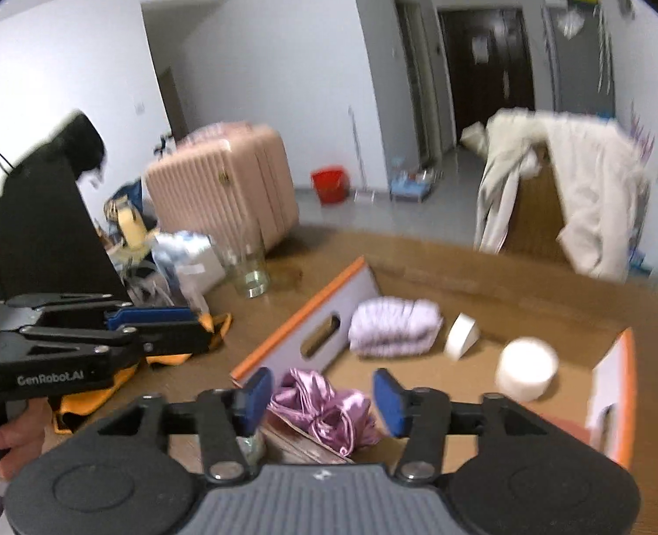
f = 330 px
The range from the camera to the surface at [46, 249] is 1.0 feet.
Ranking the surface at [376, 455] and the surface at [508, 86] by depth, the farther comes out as the surface at [508, 86].
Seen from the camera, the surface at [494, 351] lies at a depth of 1.1 feet.
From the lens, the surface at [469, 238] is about 6.8 feet away.
